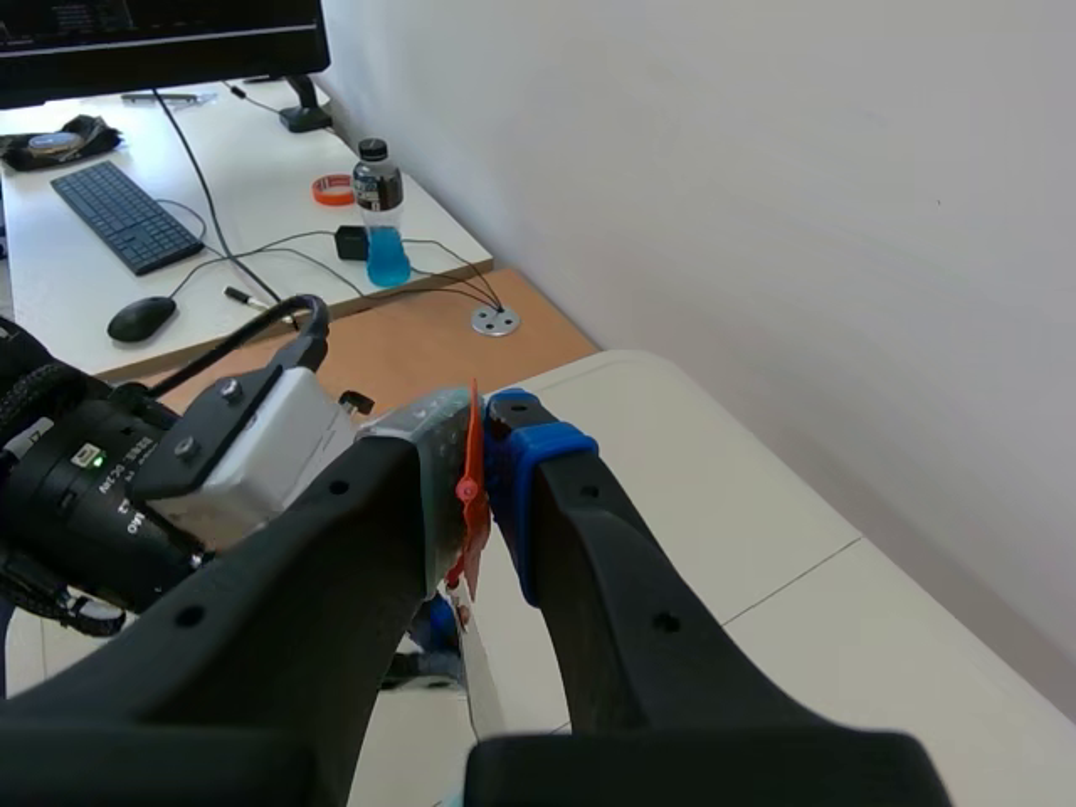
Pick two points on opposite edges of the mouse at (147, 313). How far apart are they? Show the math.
Physical size ≈ 9.1 cm
Edges: (117, 339), (166, 298)
Apparent size = √((166 − 117)² + (339 − 298)²) = 64 px
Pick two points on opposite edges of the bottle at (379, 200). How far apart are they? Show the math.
Physical size ≈ 22.9 cm
Edges: (373, 138), (388, 287)
Apparent size = √((388 − 373)² + (287 − 138)²) = 150 px
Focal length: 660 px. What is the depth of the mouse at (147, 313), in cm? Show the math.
Depth = focal length × physical size / apparent size = 660 × 9.1 / 64 = 93.8 cm
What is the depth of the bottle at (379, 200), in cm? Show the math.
Depth = focal length × physical size / apparent size = 660 × 22.9 / 150 = 100.8 cm
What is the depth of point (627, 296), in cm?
89.3
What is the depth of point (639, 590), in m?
0.071
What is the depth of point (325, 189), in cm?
124.7
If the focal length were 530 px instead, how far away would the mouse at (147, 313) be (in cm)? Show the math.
Depth = focal length × physical size / apparent size = 530 × 9.1 / 64 = 75.4 cm
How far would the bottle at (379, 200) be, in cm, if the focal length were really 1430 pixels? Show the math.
Depth = focal length × physical size / apparent size = 1430 × 22.9 / 150 = 218.3 cm
